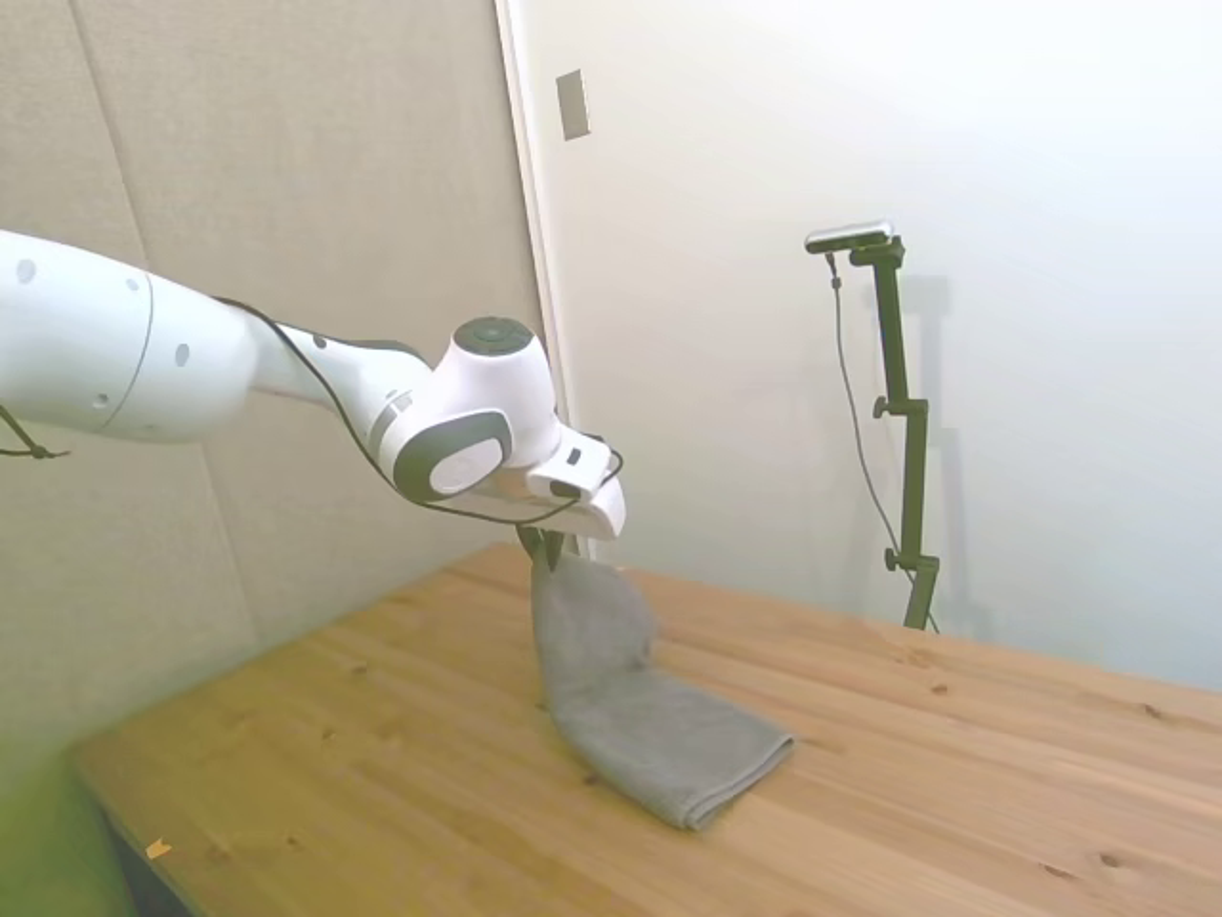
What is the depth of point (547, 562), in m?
0.888
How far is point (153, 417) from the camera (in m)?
0.464
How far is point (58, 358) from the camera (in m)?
0.416
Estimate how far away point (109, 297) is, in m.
0.434
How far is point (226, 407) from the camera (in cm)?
49.6
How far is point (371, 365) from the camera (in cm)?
69.0
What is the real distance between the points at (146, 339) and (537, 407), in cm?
32.1
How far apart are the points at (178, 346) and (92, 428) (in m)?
0.073
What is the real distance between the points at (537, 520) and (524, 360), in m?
0.224
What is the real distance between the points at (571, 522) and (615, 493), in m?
0.061
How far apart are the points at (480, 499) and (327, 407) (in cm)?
19.8
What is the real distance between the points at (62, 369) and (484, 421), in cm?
30.4
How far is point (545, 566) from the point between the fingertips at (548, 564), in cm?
1.3
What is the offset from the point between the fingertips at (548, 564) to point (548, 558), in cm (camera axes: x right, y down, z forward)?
0.2, -1.1, -2.8
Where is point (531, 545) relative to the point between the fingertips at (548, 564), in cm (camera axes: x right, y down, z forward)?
-1.7, -2.7, -3.7
